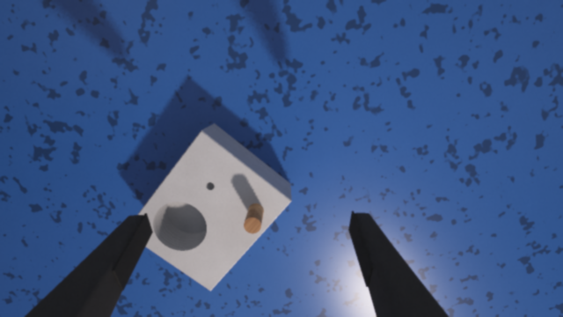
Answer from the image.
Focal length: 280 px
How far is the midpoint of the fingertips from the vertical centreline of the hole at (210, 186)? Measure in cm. 2.6 cm
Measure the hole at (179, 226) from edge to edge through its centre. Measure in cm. 3.0 cm
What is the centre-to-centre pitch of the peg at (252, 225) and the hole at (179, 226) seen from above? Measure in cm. 4.4 cm
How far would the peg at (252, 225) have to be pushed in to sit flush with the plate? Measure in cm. 1.7 cm
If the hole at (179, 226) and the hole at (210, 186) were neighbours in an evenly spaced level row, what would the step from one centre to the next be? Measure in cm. 3.0 cm
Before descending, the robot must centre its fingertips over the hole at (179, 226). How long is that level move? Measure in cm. 5.1 cm
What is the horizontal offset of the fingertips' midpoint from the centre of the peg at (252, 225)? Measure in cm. 1.5 cm
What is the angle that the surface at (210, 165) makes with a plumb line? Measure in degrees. 90°
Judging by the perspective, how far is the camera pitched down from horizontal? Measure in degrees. 76°
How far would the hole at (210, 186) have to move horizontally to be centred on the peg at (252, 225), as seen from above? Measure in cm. 2.8 cm
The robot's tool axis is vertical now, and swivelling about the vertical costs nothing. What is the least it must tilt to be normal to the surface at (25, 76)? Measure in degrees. 0°
